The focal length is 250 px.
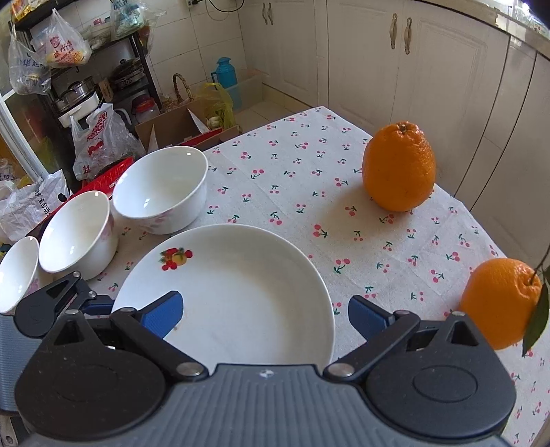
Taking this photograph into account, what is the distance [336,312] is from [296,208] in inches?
4.71

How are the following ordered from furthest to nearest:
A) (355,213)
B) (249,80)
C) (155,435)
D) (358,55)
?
(249,80)
(358,55)
(355,213)
(155,435)

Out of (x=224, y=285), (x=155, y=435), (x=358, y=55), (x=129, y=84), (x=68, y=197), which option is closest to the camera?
(x=155, y=435)

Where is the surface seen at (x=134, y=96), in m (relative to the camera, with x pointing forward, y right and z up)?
(1.269, -0.815, 0.871)

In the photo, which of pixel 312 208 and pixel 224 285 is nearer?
pixel 224 285

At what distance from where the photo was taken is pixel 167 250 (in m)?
0.224

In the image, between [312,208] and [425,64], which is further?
[425,64]

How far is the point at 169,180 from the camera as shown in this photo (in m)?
0.294

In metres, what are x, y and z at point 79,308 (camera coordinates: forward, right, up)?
(0.173, -0.162, -0.063)

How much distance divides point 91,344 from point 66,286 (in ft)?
0.591

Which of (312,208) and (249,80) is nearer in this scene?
(312,208)

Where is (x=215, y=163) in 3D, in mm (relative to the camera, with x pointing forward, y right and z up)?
(333, -68, 98)

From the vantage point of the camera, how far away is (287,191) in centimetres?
28.9

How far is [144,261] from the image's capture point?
0.215m

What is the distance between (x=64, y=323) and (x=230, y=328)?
0.154 meters

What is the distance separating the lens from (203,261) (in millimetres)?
234

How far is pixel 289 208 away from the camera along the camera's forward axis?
0.900ft

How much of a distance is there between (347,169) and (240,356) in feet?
0.796

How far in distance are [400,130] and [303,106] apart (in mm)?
1331

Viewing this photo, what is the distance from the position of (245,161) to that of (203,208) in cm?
9.1

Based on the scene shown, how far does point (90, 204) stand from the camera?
25.8 centimetres

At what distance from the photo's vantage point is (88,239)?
0.278m

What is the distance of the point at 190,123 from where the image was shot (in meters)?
1.004
